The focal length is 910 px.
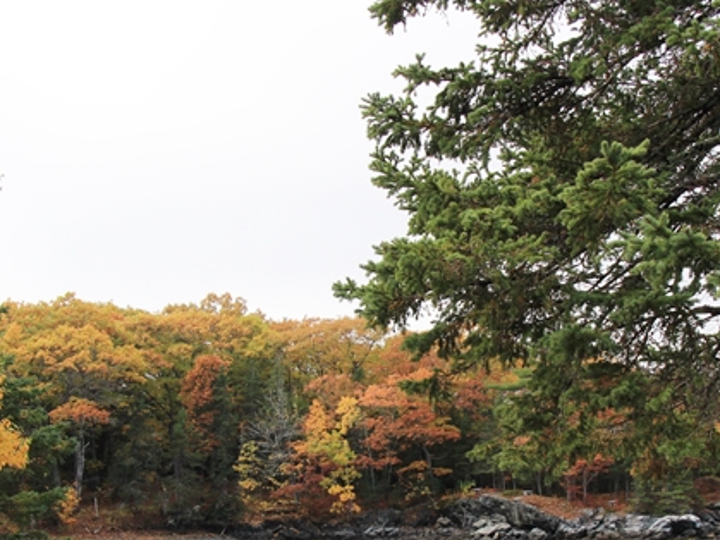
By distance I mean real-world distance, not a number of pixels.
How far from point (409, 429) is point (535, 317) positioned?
44.8 m

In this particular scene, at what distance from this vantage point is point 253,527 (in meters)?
53.7

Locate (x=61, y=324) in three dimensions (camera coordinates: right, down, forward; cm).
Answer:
(-1740, 325, 5511)

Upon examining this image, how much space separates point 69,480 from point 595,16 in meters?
55.4

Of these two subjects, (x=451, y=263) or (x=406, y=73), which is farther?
(x=406, y=73)

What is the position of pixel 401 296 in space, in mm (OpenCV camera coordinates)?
(276, 177, 5997)

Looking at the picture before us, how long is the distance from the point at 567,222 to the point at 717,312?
128cm

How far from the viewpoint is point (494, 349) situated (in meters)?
6.11

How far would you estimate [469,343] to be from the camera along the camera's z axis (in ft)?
20.2

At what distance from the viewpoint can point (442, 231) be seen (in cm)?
579

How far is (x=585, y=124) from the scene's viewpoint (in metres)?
6.98

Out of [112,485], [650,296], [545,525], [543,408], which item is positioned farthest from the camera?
[112,485]

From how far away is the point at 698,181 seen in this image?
6.11 metres

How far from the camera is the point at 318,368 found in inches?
2303

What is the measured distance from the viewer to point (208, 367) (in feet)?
182

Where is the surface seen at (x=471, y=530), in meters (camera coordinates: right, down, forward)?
(6.15, 14.38, 48.97)

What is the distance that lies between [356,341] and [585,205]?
52900 mm

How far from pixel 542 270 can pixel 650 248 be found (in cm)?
127

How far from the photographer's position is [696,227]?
18.0 feet

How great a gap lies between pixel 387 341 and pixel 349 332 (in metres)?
3.48

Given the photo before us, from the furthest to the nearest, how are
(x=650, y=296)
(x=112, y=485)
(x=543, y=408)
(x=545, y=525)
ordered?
(x=112, y=485), (x=545, y=525), (x=543, y=408), (x=650, y=296)

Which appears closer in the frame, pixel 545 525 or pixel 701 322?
pixel 701 322
